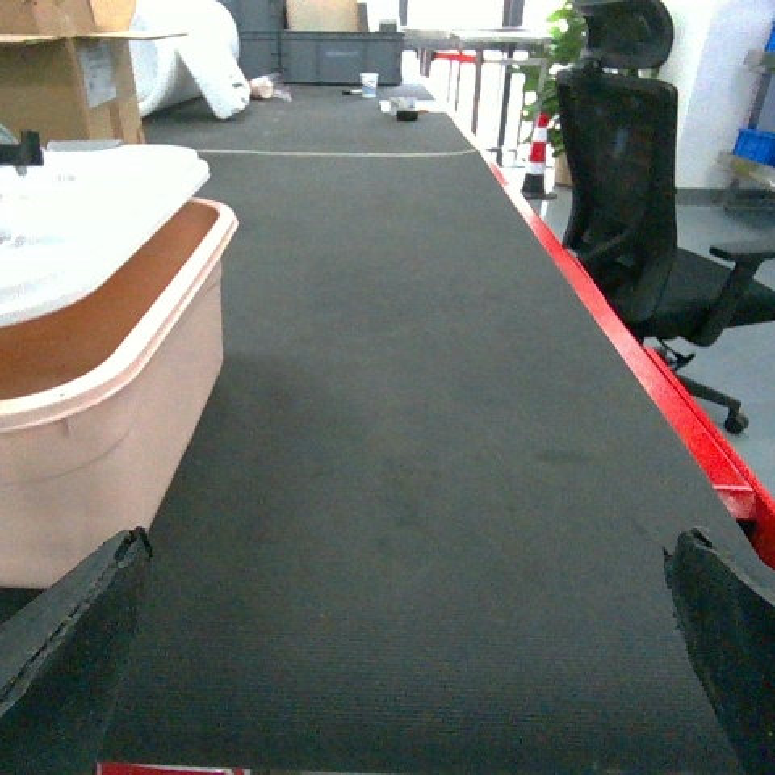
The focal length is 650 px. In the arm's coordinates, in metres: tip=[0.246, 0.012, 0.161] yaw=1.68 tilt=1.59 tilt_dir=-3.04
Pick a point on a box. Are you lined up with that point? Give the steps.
Box: at (31, 454)
Going straight down, the gripper lands: below the picture
Error right in the picture ≈ -0.153 m
Error up in the picture ≈ 0.166 m
Picture right, in the arm's axes = (cos(yaw), sin(yaw)) = (cos(1.68), sin(1.68)) = (-0.109, 0.994)
Picture up, in the arm's axes = (-sin(yaw), cos(yaw)) = (-0.994, -0.109)
Move = error right × picture right + error up × picture up = -0.153 × (-0.109, 0.994) + 0.166 × (-0.994, -0.109) = (-0.148, -0.170) m
Target = tip + move = (0.246, 0.012) + (-0.148, -0.170) = (0.098, -0.158) m
Length of the move = √((-0.148)² + (-0.170)²) = 0.225 m
Lined up (within 0.02 m)? 0.225 ≥ 0.02, so no
